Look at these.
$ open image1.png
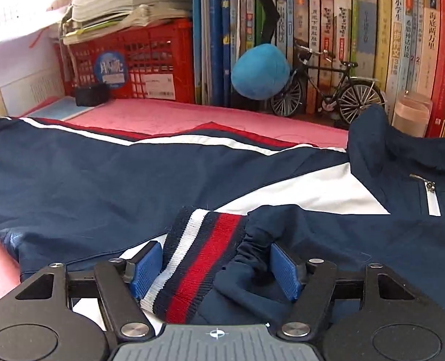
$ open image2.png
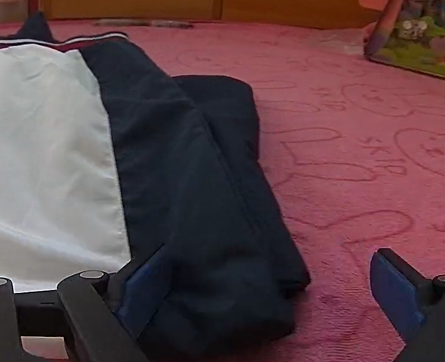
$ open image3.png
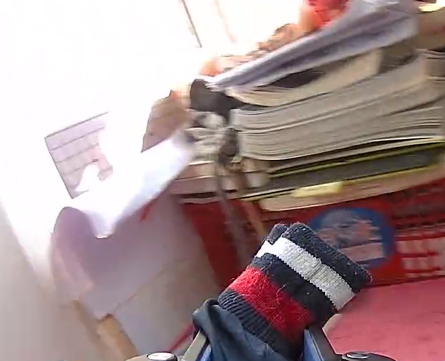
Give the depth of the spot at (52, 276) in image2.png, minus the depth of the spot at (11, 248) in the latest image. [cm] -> -22.8
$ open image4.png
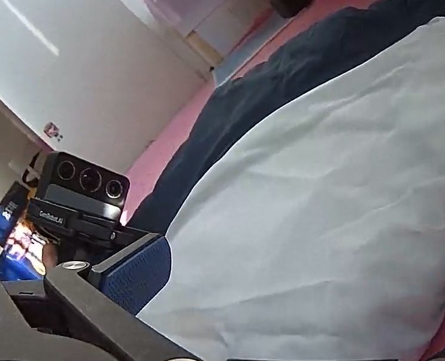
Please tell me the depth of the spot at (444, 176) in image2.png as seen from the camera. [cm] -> 23.1
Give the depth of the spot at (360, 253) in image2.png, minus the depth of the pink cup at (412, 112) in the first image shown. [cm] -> -8.9
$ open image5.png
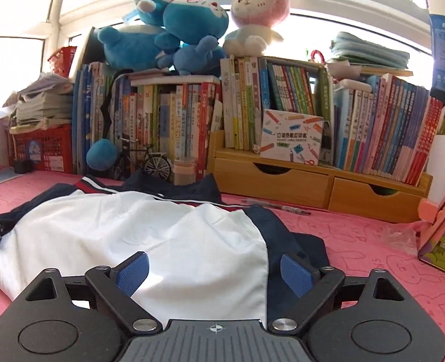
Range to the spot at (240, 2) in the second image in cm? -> 57.1
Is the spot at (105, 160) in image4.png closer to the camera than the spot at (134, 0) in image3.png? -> no
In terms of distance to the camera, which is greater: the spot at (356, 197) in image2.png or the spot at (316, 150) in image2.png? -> spot at (316, 150) in image2.png
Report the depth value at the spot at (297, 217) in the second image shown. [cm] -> 20.4
